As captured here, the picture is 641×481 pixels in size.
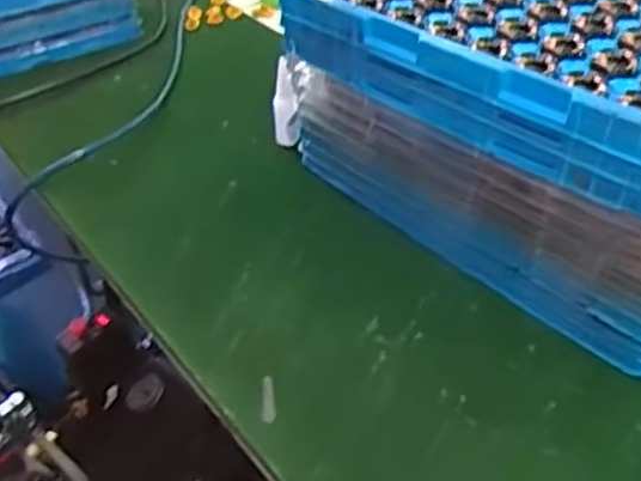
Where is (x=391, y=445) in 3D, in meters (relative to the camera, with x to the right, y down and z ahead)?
(0.048, 0.135, 0.498)

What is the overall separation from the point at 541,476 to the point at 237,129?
47.8 cm

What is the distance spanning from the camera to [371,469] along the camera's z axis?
1.588 ft

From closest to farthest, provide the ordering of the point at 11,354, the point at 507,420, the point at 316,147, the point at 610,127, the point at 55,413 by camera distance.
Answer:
the point at 610,127, the point at 507,420, the point at 316,147, the point at 55,413, the point at 11,354

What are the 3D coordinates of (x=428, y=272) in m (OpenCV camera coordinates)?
(0.090, 0.026, 0.611)

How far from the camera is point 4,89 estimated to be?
80.4cm

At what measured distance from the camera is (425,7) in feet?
1.863

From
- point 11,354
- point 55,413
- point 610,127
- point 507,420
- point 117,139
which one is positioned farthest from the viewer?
point 11,354

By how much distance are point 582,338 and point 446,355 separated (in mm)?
100

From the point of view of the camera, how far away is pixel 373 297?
590mm

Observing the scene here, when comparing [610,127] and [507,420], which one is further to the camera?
[507,420]

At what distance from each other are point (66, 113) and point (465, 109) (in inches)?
18.97

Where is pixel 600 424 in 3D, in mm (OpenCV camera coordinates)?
(188, 122, 495)

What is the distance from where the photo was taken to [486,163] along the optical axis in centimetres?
52.5

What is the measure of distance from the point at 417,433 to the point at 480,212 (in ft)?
0.568

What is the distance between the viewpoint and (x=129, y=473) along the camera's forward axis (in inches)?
39.10

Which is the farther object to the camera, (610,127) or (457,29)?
(457,29)

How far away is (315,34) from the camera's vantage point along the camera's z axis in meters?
0.594

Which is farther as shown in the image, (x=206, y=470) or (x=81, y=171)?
(x=206, y=470)

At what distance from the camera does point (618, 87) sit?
46.4 cm

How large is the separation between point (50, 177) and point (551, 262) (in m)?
0.477

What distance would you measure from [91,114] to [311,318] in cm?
39.2

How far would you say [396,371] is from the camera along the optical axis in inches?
21.24
